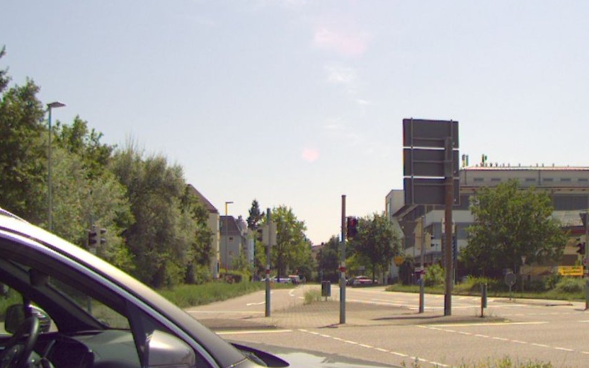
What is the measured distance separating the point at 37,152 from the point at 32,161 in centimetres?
71

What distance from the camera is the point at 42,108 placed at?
29.3 meters

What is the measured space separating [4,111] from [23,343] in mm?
25212

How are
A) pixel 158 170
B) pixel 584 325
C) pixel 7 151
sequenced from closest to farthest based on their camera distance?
pixel 584 325
pixel 7 151
pixel 158 170

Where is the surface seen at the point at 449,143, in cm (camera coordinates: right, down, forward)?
(559, -134, 2569)

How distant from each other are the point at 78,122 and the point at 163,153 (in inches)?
335

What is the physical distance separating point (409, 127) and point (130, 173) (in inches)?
938

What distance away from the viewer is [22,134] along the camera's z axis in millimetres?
28723

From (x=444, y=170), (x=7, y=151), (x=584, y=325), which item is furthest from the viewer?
(x=7, y=151)

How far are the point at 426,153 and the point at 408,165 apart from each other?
30.1 inches

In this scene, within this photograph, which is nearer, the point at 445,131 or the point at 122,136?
the point at 445,131

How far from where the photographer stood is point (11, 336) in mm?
3059

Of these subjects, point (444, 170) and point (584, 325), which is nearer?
point (584, 325)

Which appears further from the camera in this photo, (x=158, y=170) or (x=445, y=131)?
(x=158, y=170)

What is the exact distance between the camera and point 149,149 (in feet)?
147

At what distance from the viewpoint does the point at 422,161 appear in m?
25.3

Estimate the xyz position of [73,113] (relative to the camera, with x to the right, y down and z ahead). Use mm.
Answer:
(-11492, -3448, 36630)

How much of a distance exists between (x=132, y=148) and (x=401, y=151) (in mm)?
24905

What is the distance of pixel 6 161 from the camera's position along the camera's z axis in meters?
27.4

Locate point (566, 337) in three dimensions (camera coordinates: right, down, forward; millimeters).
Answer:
(5941, 3258, 15105)

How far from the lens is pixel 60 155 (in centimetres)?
3270

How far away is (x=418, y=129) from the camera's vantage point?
2539cm

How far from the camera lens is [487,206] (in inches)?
2290
